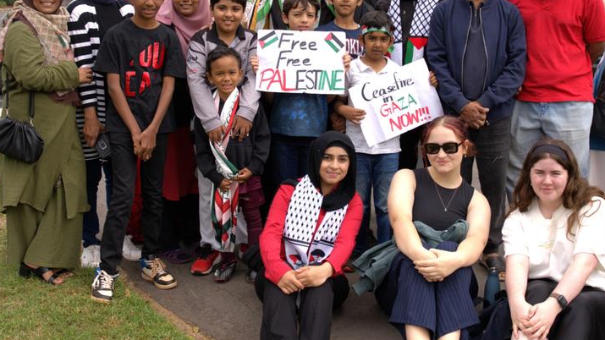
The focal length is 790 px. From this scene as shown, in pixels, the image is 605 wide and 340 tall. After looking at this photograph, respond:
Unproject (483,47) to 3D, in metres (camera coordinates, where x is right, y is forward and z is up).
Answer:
(1.17, 4.99, 0.79)

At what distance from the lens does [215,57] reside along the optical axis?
5148 mm

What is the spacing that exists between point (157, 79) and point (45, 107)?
0.74 metres

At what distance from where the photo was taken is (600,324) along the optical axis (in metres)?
3.87

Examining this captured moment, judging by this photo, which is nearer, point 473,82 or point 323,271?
point 323,271

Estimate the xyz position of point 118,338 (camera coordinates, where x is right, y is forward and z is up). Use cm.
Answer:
(-99, 437, -91)

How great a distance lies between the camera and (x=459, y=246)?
423 centimetres

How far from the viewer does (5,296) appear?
4983 mm

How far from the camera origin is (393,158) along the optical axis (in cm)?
534

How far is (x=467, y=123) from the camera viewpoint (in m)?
5.05

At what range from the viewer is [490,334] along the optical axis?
13.8 feet

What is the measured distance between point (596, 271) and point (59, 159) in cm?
336

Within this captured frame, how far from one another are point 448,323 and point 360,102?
1794mm

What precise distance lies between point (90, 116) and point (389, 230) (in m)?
2.13

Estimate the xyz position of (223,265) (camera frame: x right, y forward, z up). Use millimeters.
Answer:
(-535, 5459, -654)

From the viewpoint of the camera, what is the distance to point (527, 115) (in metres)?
5.20

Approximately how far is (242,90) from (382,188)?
1159 mm

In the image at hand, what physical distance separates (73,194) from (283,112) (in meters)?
1.47

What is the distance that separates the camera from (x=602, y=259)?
3.99 metres

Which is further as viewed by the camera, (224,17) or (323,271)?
(224,17)

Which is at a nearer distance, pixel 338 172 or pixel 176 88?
pixel 338 172
